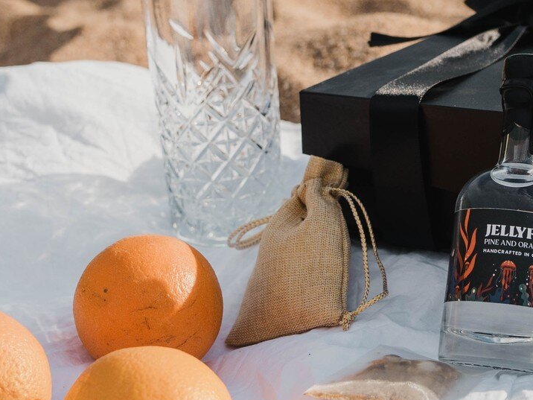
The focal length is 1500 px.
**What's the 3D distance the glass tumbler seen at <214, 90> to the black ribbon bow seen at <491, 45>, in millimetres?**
147

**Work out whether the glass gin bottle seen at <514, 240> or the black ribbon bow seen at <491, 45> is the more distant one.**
black ribbon bow

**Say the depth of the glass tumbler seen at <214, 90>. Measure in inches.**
31.0

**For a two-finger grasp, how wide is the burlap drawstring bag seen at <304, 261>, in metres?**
0.076

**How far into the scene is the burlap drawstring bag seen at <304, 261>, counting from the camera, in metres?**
0.697

